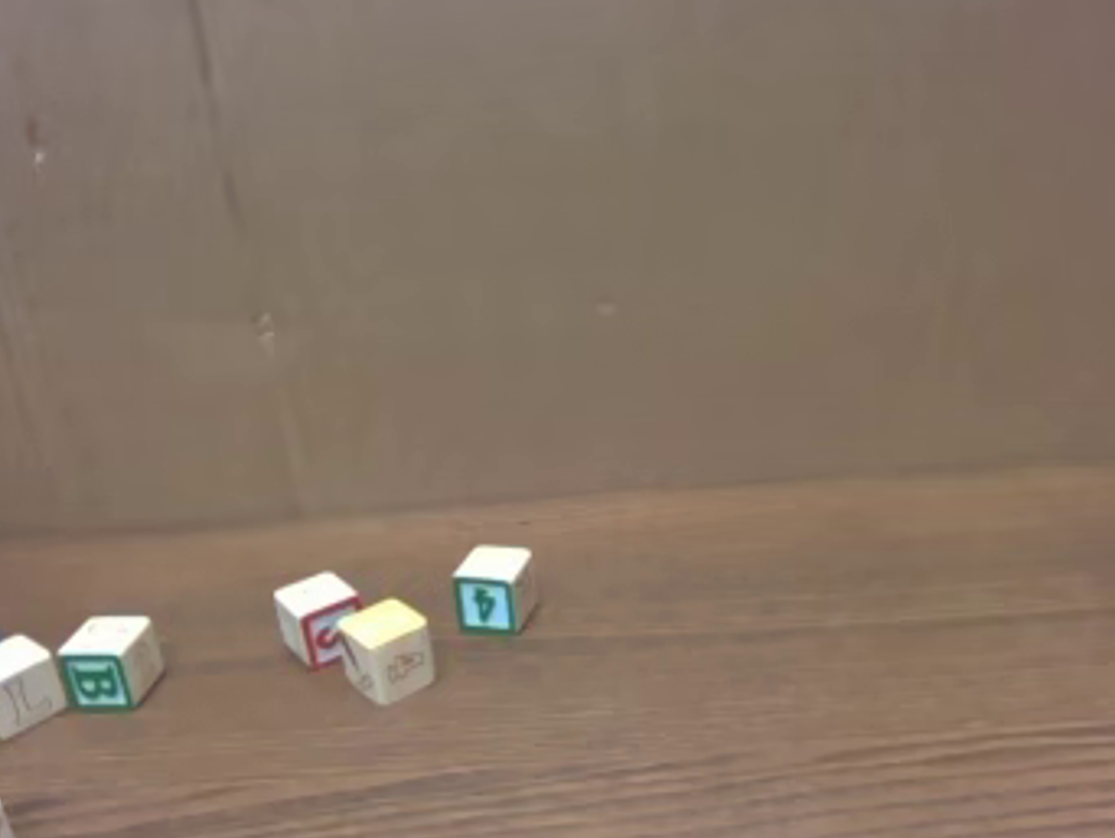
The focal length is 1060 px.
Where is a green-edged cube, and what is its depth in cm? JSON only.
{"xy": [497, 575], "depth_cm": 49.0}
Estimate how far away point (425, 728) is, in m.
0.437
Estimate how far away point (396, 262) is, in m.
0.578
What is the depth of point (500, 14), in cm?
52.3
